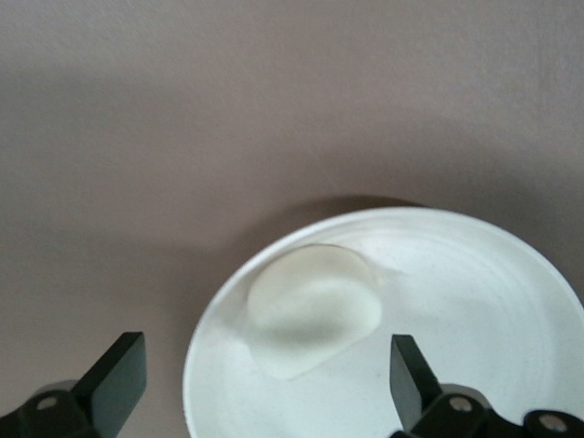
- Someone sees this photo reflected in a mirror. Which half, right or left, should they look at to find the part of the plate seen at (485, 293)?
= left
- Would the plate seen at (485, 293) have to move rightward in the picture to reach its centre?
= no
